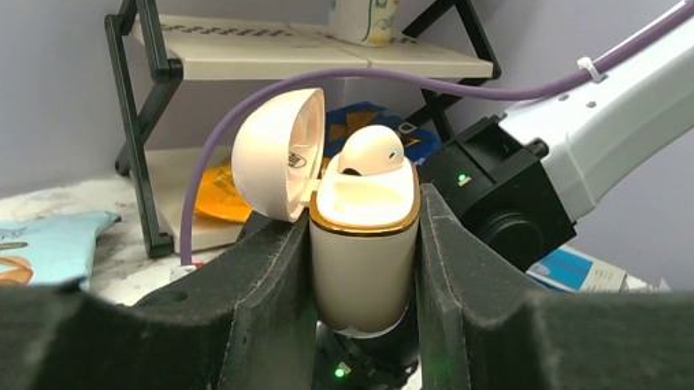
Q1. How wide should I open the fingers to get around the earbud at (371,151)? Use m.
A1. Roughly 0.015 meters

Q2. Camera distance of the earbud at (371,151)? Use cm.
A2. Roughly 12.6 centimeters

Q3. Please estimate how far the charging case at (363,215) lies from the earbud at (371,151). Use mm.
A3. Roughly 25 millimeters

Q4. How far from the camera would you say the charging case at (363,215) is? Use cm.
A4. Roughly 10.4 centimeters

